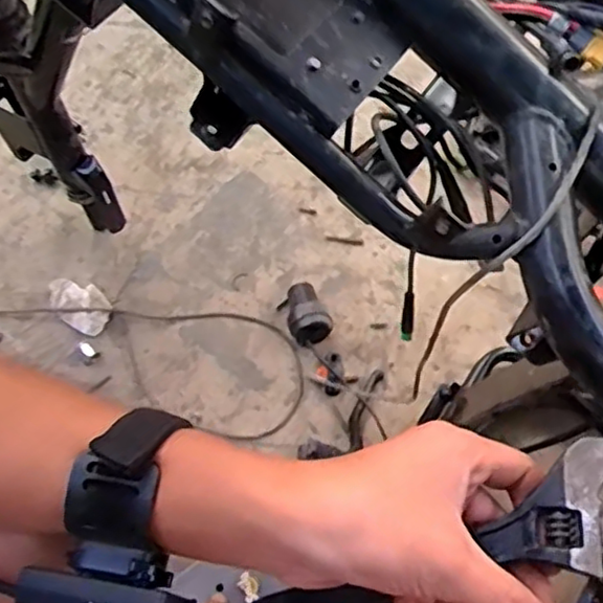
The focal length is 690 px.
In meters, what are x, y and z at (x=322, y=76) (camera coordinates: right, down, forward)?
(0.010, -0.110, 0.339)

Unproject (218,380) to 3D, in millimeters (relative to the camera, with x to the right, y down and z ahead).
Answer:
(-99, 94, 818)

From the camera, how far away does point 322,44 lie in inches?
13.19

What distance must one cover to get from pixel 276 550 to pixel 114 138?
810 millimetres

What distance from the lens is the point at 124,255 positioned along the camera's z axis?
884 millimetres

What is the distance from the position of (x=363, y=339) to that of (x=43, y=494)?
0.60m

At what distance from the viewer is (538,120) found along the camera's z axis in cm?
35.9

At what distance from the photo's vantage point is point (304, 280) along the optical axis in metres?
0.88

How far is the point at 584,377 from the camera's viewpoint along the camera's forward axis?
0.34 m

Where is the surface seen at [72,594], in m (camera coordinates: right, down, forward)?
(-0.095, 0.122, 0.285)

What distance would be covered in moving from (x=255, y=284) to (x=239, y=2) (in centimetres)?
54.8

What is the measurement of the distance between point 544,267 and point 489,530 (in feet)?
0.42

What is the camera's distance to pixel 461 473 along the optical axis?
0.951 feet

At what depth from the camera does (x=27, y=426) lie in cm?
28.4

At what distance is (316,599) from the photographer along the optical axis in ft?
1.08

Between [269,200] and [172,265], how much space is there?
0.16 metres

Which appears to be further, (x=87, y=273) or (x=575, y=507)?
(x=87, y=273)

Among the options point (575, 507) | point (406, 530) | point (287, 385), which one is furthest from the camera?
point (287, 385)

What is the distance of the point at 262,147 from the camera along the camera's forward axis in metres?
0.97

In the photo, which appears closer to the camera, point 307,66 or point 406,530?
point 406,530

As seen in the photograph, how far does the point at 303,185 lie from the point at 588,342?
0.66 metres

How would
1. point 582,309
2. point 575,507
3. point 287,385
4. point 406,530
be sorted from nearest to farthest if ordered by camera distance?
point 406,530 < point 575,507 < point 582,309 < point 287,385

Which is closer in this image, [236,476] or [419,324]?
[236,476]
